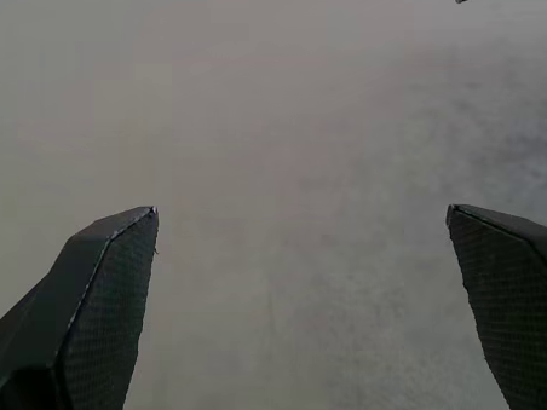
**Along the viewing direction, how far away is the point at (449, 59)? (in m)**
0.286 metres

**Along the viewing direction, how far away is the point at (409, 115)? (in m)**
0.254 metres

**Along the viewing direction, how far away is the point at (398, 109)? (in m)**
0.257 metres

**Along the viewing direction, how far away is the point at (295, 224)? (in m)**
0.201 metres

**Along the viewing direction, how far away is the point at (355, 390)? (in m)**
0.155 metres

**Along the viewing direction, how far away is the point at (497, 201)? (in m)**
0.215 metres

